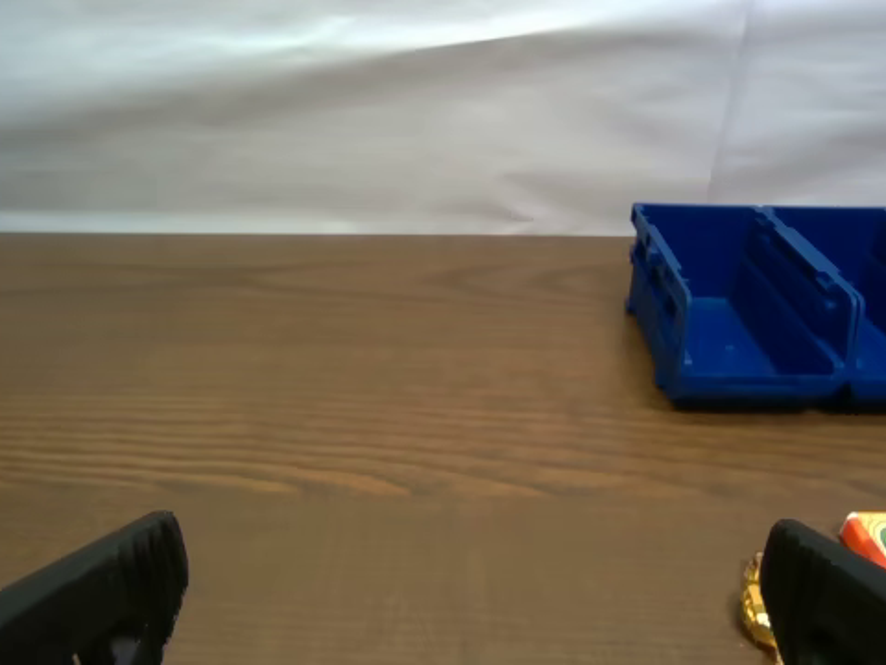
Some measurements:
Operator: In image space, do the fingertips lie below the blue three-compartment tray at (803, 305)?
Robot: yes
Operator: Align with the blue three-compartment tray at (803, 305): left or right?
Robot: right
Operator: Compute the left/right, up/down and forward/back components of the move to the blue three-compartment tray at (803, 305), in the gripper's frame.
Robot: right by 20.1 centimetres, down by 8.1 centimetres, forward by 29.4 centimetres
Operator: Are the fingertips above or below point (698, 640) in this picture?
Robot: above
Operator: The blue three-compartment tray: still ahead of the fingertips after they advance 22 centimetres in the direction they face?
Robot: yes
